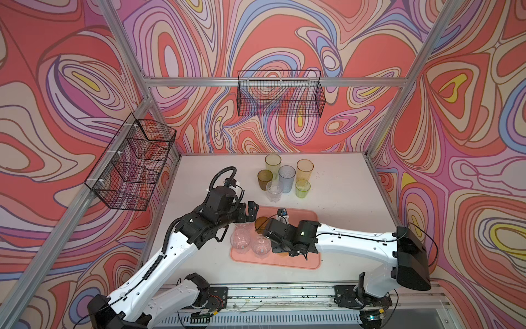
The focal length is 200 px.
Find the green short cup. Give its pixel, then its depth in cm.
(302, 186), 103.6 cm
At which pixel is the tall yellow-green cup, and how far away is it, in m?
(272, 161), 1.013 m
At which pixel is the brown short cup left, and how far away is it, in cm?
(260, 223), 87.1 cm
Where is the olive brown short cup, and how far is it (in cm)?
(264, 176), 103.2 cm
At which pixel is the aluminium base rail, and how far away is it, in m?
(417, 295), 0.773 m
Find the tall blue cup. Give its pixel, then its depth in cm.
(286, 173), 102.9 cm
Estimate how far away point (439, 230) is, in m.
0.77
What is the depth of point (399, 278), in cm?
44.7
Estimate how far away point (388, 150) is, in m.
1.09
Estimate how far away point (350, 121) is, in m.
1.11
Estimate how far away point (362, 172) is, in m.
1.16
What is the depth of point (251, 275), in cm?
81.9
